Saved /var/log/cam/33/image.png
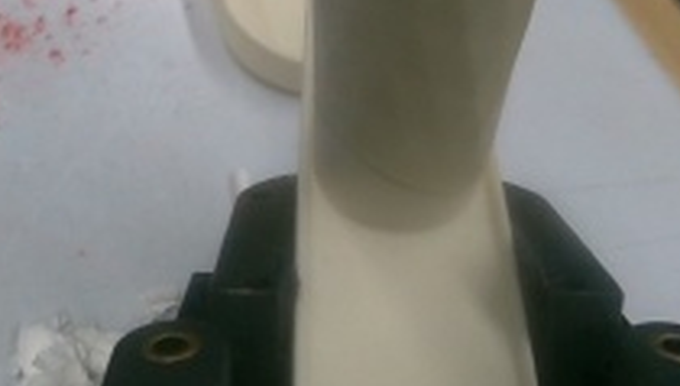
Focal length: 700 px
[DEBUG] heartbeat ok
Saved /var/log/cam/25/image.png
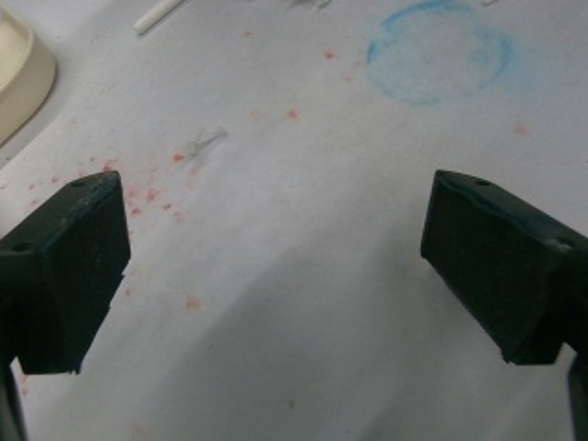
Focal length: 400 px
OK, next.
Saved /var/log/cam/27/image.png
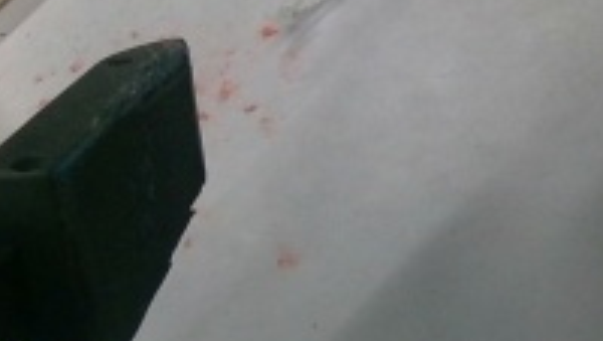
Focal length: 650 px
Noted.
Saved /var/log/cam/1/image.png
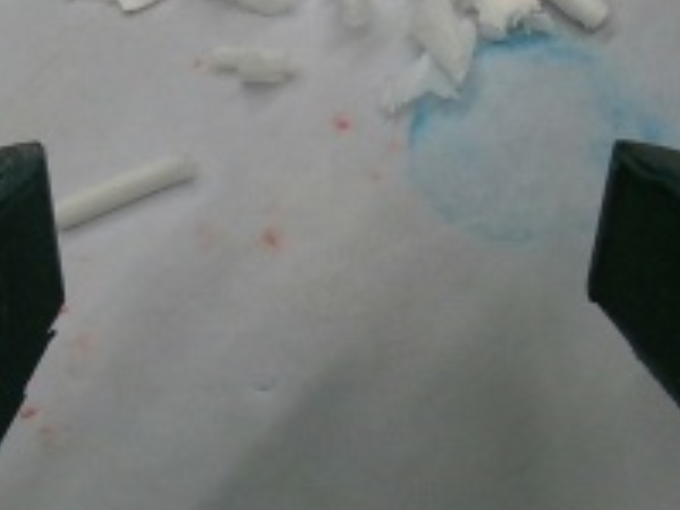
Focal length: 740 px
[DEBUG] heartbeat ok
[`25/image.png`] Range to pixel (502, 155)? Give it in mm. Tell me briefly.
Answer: It's 118 mm away.
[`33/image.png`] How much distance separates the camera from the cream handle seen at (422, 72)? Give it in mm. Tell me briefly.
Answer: It's about 83 mm away.
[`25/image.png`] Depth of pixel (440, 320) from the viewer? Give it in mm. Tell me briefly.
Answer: Looks like 102 mm.
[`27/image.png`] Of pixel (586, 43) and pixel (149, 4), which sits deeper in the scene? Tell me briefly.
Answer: Pixel (149, 4) is the farther one.
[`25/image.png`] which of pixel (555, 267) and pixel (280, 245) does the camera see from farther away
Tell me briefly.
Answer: Pixel (280, 245) is deeper.
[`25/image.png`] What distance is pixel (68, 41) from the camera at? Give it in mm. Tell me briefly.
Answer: 201 mm, roughly.
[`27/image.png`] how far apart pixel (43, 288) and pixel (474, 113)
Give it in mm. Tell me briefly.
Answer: roughly 84 mm
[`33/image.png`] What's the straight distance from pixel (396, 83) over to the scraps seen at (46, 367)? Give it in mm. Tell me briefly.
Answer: It's about 143 mm.
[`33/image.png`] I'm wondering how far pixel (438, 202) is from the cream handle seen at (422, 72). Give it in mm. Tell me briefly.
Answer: Just about 21 mm.
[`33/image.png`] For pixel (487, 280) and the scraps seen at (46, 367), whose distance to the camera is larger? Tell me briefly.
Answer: The scraps seen at (46, 367), I'd say.
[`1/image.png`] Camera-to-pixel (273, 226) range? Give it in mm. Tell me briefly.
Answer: 141 mm, roughly.
